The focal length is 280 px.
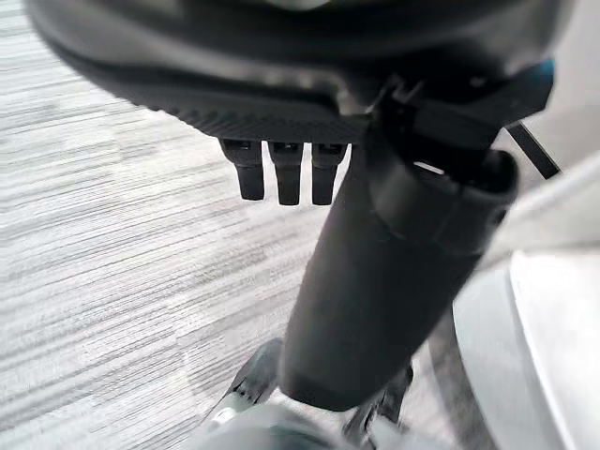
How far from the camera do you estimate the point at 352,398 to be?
0.102 meters

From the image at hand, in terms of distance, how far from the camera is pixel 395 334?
8.1 centimetres

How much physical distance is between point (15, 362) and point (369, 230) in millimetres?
725

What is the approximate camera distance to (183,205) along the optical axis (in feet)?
2.151

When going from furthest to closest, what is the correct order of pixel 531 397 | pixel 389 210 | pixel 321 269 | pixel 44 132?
pixel 44 132, pixel 531 397, pixel 321 269, pixel 389 210

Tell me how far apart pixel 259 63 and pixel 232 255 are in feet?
1.980

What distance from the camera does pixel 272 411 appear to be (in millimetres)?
186

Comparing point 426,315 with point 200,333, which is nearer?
point 426,315

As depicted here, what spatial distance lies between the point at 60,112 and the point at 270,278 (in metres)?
0.675

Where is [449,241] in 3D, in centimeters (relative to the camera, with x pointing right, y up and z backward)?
(3.0, -0.1, -6.3)

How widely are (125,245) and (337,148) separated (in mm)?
639

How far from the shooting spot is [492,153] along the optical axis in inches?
2.52

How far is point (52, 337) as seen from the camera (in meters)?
0.518

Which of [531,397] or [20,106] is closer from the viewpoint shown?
[531,397]

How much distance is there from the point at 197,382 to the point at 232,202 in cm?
38.3

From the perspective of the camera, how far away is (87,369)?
51.0cm

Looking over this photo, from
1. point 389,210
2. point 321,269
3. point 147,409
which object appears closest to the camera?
point 389,210

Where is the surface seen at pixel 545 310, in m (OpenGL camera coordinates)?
(0.310, -0.100, -0.380)

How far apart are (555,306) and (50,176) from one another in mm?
973

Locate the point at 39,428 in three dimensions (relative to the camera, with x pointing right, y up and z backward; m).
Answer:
(-0.461, -0.325, -0.466)

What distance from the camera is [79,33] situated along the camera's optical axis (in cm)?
4.6

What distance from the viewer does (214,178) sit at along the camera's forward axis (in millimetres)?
704

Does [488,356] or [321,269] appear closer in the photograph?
[321,269]
